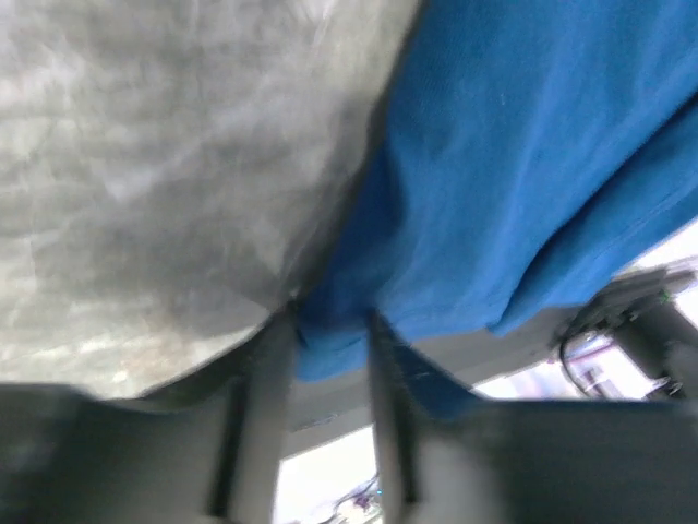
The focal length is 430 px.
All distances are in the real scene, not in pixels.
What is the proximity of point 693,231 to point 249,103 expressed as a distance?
1.221 ft

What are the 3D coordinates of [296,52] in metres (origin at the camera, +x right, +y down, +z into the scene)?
(-0.010, -0.040, 0.081)

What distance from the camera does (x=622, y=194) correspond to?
0.572ft

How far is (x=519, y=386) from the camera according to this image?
0.50 meters

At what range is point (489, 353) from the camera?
309mm

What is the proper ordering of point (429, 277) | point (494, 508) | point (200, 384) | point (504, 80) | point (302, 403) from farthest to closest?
point (302, 403) → point (429, 277) → point (504, 80) → point (200, 384) → point (494, 508)

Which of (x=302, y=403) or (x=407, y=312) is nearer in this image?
(x=407, y=312)

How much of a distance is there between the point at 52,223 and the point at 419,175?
0.274 ft

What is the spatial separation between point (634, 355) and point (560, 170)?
0.32 metres

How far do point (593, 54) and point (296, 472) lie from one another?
0.32 meters

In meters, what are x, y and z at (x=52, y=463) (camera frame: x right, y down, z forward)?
(-0.022, 0.015, 0.032)

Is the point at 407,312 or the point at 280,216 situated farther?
the point at 407,312

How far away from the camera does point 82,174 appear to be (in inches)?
3.16

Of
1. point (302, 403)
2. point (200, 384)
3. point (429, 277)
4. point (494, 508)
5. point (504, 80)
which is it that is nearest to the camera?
point (494, 508)

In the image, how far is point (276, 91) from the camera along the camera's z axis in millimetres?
85

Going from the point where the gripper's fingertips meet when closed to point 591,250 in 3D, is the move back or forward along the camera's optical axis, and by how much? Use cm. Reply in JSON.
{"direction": "forward", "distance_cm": 4.0}

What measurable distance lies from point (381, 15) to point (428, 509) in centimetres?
8.4

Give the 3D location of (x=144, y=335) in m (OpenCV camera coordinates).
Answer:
(-0.060, 0.021, 0.125)

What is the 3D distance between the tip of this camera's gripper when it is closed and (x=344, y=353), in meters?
0.02

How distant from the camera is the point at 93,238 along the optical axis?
9.2cm

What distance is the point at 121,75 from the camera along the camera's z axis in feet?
0.23

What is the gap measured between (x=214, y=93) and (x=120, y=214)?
34 mm

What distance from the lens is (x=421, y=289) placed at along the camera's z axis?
0.16 meters

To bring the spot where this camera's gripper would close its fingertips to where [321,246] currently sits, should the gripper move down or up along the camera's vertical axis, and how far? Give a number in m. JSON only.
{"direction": "up", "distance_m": 0.023}

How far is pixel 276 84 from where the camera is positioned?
0.08 meters

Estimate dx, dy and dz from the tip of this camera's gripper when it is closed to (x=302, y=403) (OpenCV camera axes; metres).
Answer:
(-0.017, 0.052, 0.065)
